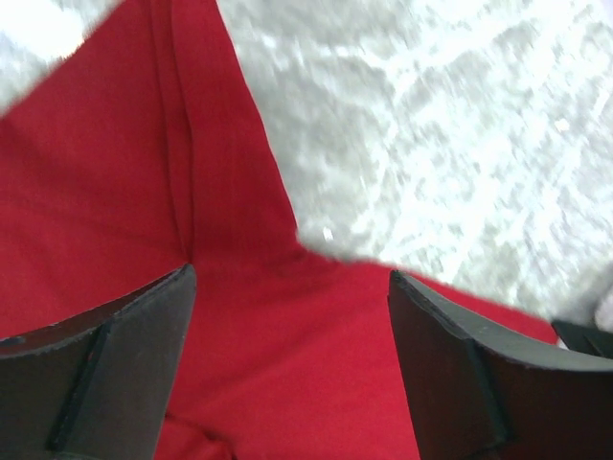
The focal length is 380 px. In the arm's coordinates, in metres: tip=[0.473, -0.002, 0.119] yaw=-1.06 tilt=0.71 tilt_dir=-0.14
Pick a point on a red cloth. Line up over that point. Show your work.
Red cloth: pixel (139, 172)
Where the gripper would land: (223, 212)
Offset right in the image ≈ -0.045 m
Offset up in the image ≈ 0.029 m
Image right, in the arm's axes = (cos(yaw), sin(yaw)) = (cos(-1.06), sin(-1.06)) = (0.489, -0.872)
Image up, in the arm's axes = (-sin(yaw), cos(yaw)) = (0.872, 0.489)
Move = offset right × image right + offset up × image up = -0.045 × (0.489, -0.872) + 0.029 × (0.872, 0.489) = (0.003, 0.053) m
Goal = tip + move = (0.473, -0.002) + (0.003, 0.053) = (0.476, 0.051) m
Distance to move = √(0.003² + 0.053²) = 0.053 m
Lined up already (within 0.02 m)? 0.053 ≥ 0.02, so no
